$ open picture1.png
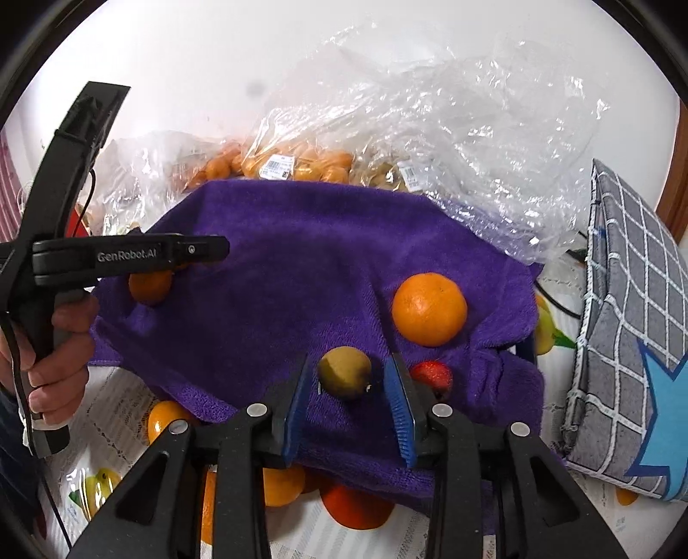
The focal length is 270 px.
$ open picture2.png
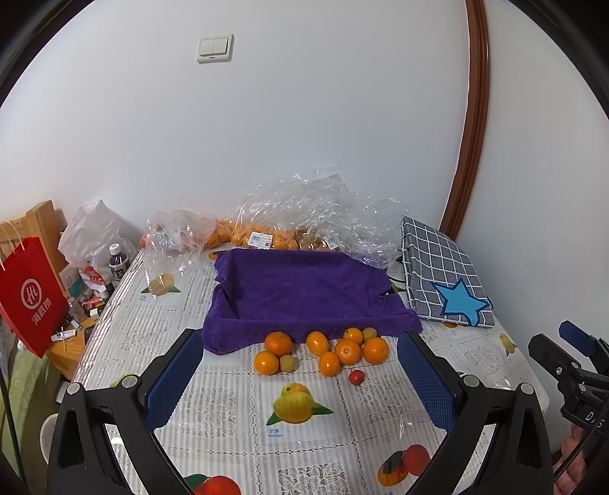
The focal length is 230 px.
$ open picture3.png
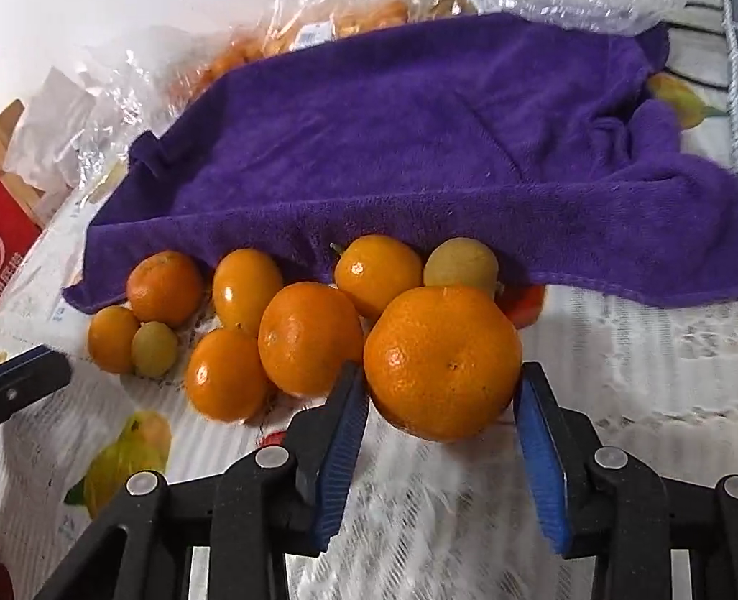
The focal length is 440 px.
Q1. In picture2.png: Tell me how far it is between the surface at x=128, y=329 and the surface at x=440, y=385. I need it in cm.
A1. 43.9

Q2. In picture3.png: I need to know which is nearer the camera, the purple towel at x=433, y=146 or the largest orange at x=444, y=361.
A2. largest orange

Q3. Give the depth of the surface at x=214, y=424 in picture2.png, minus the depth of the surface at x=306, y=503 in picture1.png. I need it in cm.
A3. 12.7

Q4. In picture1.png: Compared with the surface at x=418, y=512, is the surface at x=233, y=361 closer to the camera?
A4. Nope

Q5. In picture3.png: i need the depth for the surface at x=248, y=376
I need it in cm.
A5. 15.6

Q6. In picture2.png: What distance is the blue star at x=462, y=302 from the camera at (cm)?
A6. 45.0

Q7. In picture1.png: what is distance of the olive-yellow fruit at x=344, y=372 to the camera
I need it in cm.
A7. 12.4

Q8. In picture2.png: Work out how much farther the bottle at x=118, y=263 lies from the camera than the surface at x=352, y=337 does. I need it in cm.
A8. 10.3

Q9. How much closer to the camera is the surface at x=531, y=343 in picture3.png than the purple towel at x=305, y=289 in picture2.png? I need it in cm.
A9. 32.0

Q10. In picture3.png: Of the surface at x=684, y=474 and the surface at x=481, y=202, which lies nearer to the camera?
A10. surface at x=684, y=474

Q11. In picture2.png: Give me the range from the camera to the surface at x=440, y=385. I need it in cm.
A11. 6.6

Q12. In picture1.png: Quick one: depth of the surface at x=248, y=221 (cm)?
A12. 25.4

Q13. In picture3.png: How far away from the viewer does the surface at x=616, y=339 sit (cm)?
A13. 13.4

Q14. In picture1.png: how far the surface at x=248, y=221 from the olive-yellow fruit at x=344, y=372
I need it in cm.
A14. 20.0

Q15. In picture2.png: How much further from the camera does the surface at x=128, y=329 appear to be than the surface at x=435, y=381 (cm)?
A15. 24.7

